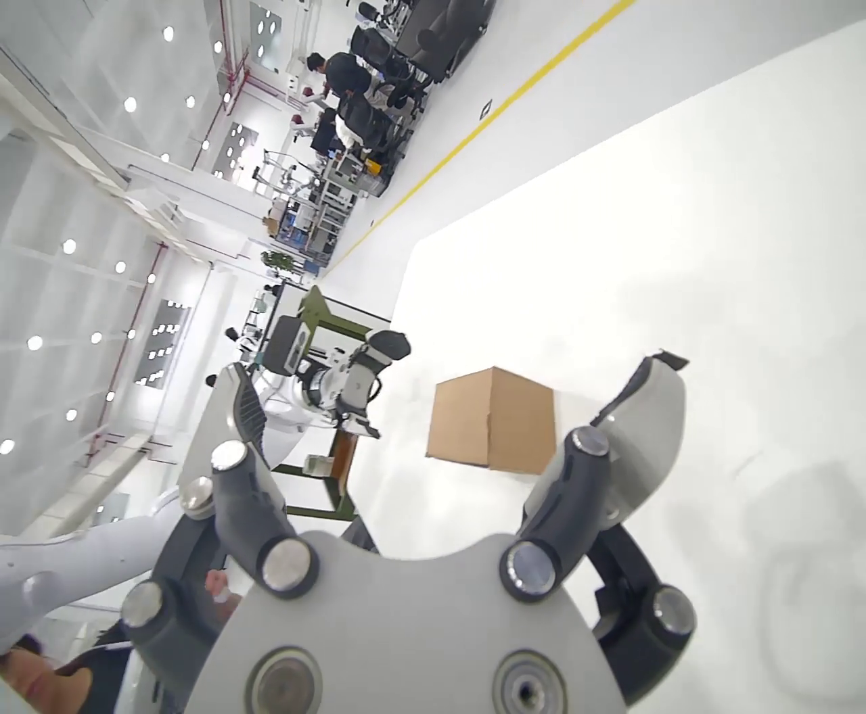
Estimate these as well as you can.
Q1. Depth to the cardboard at <491, 417>, please. (in millimeters) Use a full sentence.
A1. The z-distance from the camera to the cardboard at <491, 417> is 272 mm.

Q2. Ignore everything else; how wide is the cardboard at <491, 417>? (in millimeters) Use a full sentence.
A2. Edge to edge, the cardboard at <491, 417> spans 118 mm.

